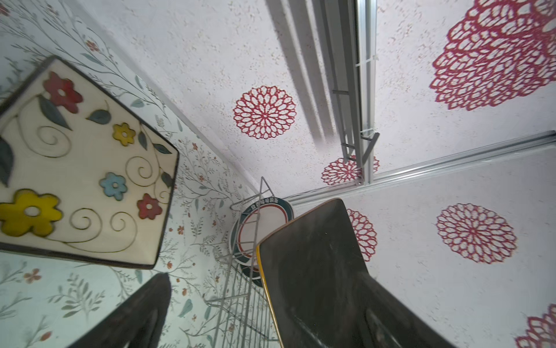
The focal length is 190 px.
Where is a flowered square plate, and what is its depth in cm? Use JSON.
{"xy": [84, 168], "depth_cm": 25.0}
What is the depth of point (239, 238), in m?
0.507
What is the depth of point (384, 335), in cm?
7.6
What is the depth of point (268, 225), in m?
0.484
